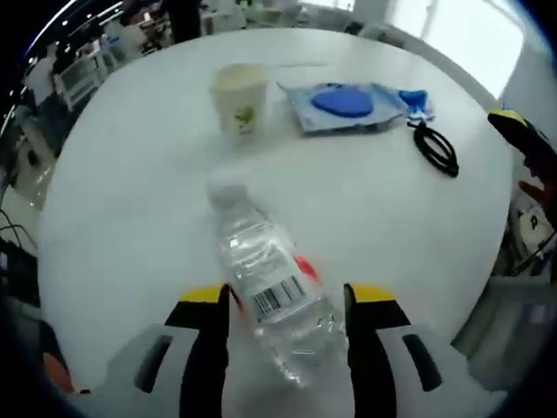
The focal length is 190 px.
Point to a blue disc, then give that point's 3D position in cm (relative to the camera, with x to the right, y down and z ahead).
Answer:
(344, 104), at (10.0, -15.9, 24.7)

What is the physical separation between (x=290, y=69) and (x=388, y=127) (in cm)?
24.4

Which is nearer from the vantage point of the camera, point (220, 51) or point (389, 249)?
point (389, 249)

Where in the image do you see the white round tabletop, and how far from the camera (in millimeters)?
(124, 219), 164 millimeters

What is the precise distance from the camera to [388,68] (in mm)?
445

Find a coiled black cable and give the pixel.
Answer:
(437,148)

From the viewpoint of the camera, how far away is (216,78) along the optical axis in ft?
0.535

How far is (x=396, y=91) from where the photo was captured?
26.8 cm

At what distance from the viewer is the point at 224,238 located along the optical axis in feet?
0.386

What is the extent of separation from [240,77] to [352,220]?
19.1cm

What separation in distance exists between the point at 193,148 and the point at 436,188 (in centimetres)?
33.7

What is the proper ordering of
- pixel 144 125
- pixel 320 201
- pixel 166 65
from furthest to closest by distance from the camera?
pixel 166 65 > pixel 144 125 > pixel 320 201

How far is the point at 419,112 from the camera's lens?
0.959ft

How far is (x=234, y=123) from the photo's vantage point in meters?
0.188

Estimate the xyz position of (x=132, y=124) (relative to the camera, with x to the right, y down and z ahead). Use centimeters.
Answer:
(-26.1, -14.7, 24.1)

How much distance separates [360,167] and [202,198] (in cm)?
18.1

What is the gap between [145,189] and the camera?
183 millimetres

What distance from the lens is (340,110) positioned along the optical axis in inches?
9.43

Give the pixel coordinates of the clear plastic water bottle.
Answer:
[269,295]

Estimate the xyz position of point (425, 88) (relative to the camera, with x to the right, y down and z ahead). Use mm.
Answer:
(521, -428, 422)

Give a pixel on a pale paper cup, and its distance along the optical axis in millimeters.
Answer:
(239, 99), 160 millimeters
